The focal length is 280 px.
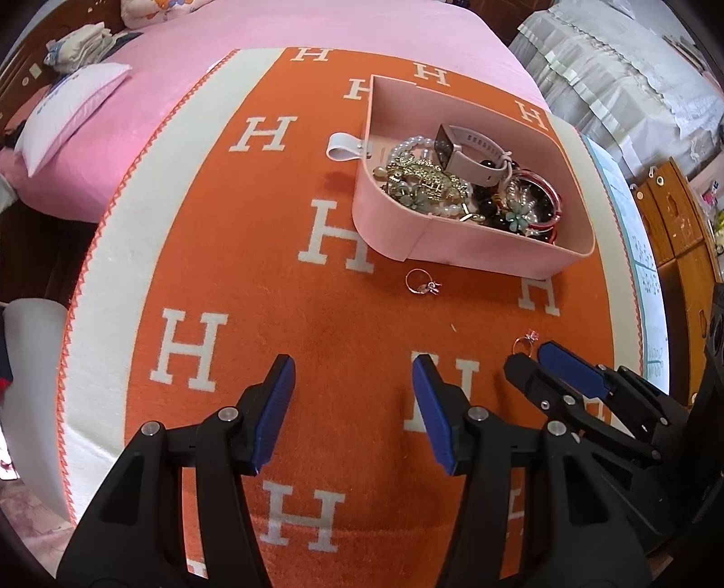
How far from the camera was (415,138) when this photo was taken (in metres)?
0.198

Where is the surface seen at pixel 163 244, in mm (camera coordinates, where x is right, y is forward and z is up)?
(-128, 153, 27)

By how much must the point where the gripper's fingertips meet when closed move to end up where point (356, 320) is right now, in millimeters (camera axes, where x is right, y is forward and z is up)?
(1, 22, 15)

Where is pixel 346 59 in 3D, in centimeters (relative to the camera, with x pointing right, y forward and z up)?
(-1.1, 25.4, 27.1)

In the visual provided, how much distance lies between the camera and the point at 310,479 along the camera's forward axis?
0.120m

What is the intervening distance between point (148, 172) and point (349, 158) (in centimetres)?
16.9

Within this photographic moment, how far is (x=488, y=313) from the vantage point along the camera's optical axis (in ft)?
0.537

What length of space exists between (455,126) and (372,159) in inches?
3.07

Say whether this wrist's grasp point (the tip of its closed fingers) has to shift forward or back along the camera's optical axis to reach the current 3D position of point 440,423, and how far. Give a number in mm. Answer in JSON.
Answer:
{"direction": "back", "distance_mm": 53}

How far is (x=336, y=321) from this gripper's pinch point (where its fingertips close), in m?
0.027

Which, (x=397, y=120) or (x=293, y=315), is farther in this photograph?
(x=397, y=120)

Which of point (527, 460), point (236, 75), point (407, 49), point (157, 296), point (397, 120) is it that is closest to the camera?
point (527, 460)

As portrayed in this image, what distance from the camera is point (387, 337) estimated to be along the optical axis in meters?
0.152

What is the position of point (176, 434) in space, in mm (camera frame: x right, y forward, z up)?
(-58, 67, -49)

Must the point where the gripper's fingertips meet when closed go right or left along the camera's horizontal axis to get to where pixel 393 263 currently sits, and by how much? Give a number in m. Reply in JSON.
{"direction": "right", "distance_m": 0.023}

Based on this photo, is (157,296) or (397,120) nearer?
(157,296)

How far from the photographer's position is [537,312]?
0.169 metres

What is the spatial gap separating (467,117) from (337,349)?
0.660ft

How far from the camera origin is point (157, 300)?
0.141m

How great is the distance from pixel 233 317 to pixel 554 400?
173 mm

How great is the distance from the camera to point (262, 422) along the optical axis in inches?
2.99

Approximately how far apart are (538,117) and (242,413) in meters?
0.441

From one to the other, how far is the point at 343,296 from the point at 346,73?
251 millimetres

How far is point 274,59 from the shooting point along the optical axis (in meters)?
0.243

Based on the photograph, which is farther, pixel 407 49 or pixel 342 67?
pixel 407 49

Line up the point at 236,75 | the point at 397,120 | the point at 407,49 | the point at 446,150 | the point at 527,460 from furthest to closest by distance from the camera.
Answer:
the point at 407,49 > the point at 236,75 > the point at 397,120 > the point at 446,150 > the point at 527,460

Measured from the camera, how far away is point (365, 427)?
13.4 centimetres
